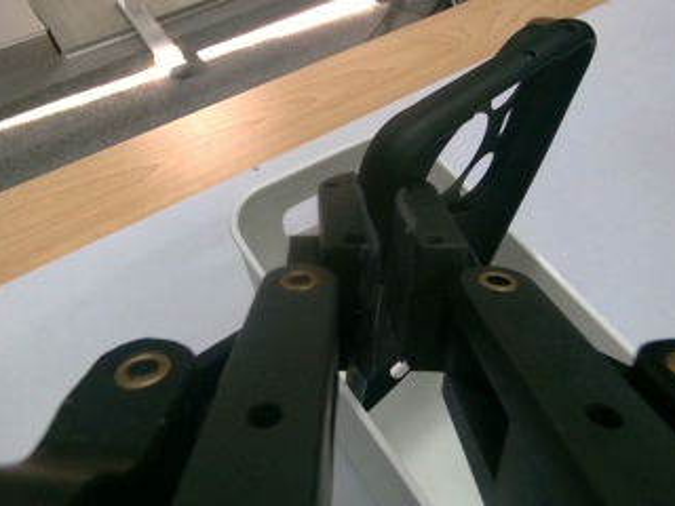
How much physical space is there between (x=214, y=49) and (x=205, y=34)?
0.304 ft

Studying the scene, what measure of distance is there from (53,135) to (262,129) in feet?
3.784

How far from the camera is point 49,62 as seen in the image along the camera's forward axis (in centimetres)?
141.7

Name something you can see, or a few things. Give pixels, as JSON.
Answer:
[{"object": "case", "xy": [486, 127]}]

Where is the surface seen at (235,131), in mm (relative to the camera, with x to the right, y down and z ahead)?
(-83, -98, 372)

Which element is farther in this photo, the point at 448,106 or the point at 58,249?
the point at 58,249

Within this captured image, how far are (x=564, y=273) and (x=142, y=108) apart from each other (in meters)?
1.324

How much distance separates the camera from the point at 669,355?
6.3 centimetres

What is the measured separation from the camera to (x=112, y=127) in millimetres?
1276

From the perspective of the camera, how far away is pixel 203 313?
0.263 meters

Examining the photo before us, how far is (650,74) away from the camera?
1.285 ft

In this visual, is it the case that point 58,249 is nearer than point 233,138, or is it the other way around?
point 58,249

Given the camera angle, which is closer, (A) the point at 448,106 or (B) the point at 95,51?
(A) the point at 448,106

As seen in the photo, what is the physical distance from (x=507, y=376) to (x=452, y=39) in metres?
0.457

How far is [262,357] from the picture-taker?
6.3cm

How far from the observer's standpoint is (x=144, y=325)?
10.14 inches

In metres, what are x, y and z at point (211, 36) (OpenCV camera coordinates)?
(-0.415, -0.715, 1.510)

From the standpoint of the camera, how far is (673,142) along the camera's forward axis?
348mm
